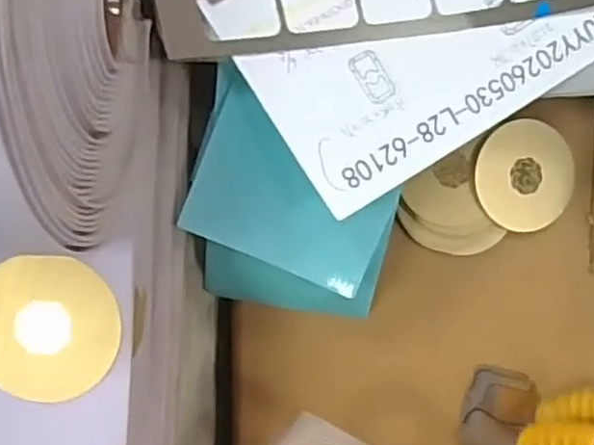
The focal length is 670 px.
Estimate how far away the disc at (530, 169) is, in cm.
37.3
